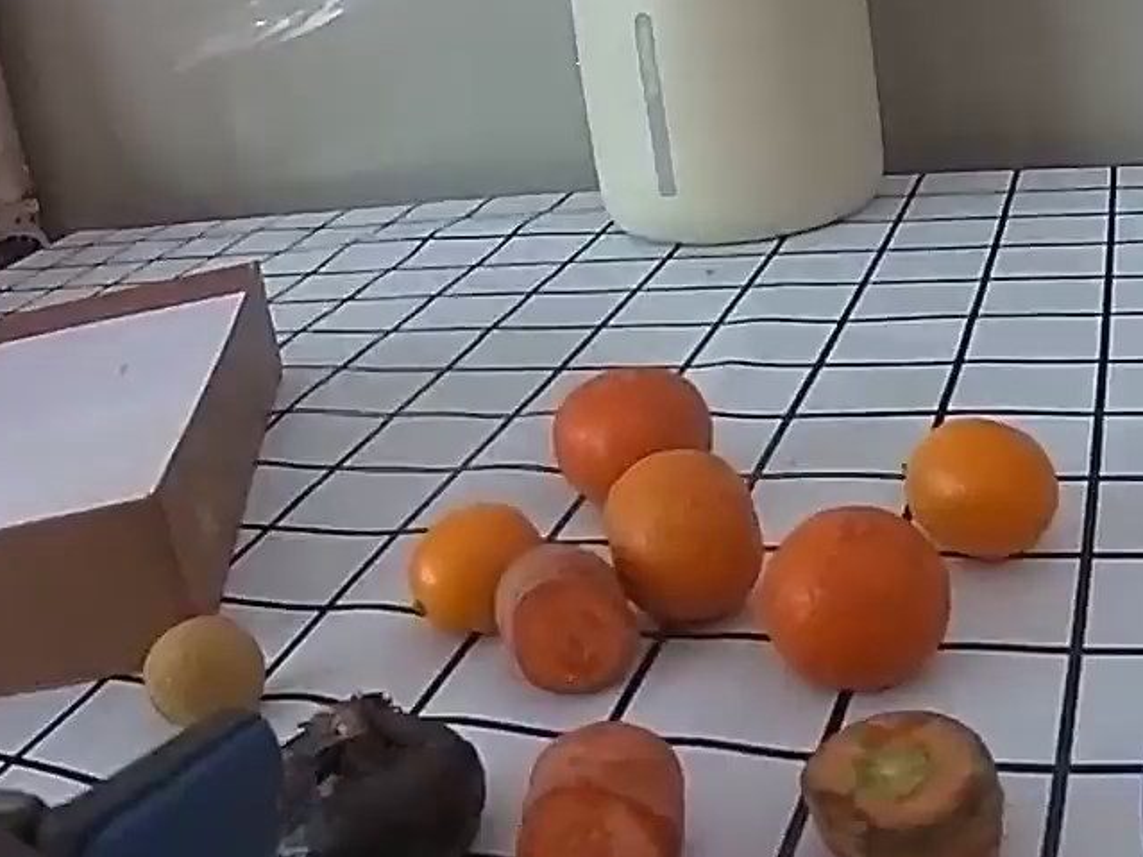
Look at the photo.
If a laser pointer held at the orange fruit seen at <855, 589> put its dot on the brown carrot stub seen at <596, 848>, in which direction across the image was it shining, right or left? Left
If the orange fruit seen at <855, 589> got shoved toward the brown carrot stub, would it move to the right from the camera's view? No
